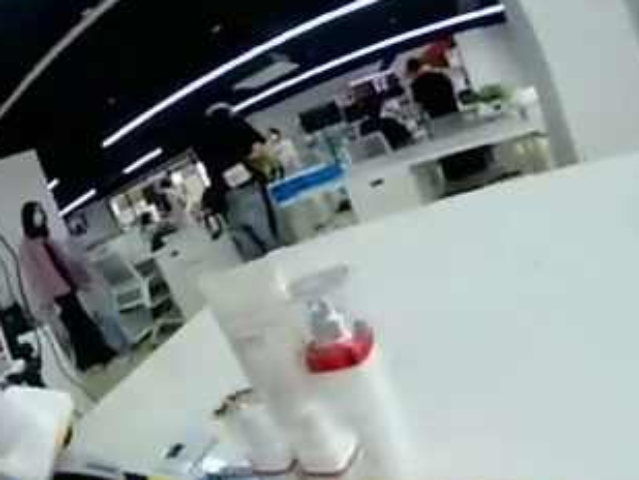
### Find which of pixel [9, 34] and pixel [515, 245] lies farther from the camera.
pixel [9, 34]

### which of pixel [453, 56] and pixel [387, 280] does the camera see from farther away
pixel [453, 56]

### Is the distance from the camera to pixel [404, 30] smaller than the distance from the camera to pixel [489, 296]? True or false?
False

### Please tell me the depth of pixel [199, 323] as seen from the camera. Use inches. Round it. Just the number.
34

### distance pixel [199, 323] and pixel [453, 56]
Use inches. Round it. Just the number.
202

